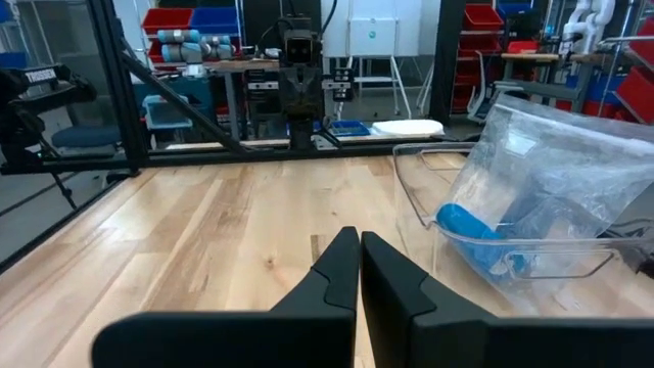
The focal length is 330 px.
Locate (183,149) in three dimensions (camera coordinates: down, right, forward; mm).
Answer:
(-85, -343, 775)

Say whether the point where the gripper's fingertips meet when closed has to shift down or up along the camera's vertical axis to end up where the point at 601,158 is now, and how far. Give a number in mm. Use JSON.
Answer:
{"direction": "up", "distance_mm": 42}

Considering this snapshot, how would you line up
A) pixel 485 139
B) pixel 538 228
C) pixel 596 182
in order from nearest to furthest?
pixel 596 182 → pixel 538 228 → pixel 485 139

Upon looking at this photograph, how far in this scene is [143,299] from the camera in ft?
1.116

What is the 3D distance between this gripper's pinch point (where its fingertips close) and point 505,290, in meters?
0.293

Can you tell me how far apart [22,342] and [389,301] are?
37.8 centimetres

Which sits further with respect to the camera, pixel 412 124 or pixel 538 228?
pixel 412 124

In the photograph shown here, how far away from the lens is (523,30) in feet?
12.371

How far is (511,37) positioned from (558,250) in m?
4.342

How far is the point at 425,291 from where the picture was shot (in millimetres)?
66

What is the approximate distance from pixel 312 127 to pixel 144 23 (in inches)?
144.58

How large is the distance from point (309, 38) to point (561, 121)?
0.392 meters

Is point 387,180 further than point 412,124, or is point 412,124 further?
point 412,124

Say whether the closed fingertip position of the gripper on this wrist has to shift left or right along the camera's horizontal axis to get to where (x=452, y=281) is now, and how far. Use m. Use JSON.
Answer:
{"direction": "right", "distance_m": 0.121}

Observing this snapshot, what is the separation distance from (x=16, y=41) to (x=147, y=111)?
2748 millimetres

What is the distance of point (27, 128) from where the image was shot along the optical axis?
2.266ft

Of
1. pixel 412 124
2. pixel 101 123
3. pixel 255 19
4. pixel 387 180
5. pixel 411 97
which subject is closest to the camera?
pixel 387 180

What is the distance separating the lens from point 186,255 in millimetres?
413

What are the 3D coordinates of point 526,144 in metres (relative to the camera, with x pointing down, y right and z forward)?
(-0.046, 0.218, 0.364)

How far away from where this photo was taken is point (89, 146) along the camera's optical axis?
2589 millimetres

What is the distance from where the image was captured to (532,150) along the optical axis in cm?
35.4

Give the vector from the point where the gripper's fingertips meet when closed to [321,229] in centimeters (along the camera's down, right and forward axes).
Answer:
(4.2, -2.2, 35.4)

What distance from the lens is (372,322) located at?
8.6 centimetres

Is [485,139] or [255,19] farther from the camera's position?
[255,19]

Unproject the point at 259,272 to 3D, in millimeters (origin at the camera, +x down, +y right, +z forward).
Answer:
(98, -80, 377)

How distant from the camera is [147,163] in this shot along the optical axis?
72.1 cm

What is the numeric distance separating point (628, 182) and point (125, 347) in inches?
13.49
